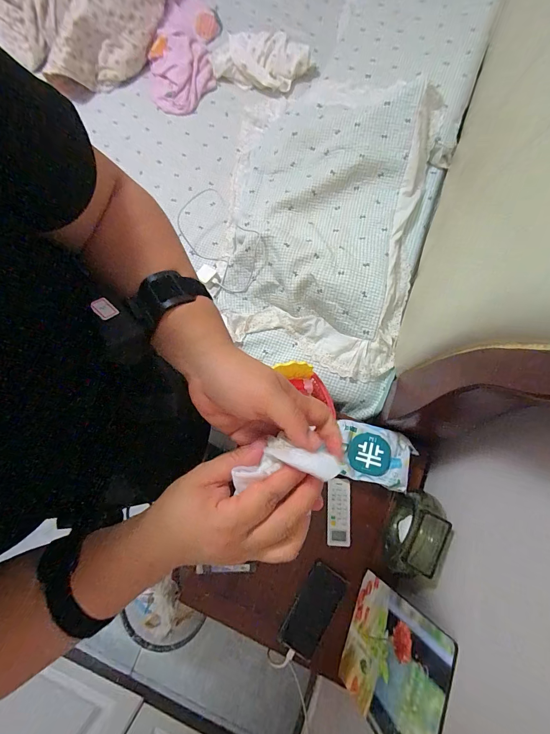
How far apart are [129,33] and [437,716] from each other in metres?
1.847

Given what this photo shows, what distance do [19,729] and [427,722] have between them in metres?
1.056

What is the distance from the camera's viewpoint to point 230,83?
3.735ft

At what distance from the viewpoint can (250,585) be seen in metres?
0.725

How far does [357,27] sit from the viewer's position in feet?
3.636

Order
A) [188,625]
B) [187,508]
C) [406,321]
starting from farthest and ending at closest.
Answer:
1. [188,625]
2. [406,321]
3. [187,508]

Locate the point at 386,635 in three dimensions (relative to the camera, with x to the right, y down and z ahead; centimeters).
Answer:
(20.0, 48.0, 60.6)

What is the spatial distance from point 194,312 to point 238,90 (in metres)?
1.260

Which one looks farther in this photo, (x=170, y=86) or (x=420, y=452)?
(x=170, y=86)

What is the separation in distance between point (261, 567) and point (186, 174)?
1.145m

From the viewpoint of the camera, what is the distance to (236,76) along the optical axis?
1.115 metres

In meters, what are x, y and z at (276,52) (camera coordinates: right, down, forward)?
(0.003, -1.025, 1.055)

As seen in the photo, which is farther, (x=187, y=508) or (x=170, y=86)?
(x=170, y=86)

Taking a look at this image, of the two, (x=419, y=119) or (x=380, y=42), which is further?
(x=380, y=42)

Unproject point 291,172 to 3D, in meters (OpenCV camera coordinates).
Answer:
(0.047, -0.559, 0.939)

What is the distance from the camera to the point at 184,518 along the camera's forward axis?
23.8 cm

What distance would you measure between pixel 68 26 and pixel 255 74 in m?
0.613

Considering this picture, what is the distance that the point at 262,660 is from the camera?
49.06 inches

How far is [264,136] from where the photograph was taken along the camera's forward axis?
3.394 ft

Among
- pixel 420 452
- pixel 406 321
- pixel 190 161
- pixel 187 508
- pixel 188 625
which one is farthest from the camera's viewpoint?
pixel 190 161

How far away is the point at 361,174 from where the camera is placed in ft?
2.822

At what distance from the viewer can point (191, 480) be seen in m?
0.258

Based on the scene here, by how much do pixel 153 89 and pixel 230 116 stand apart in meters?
0.294
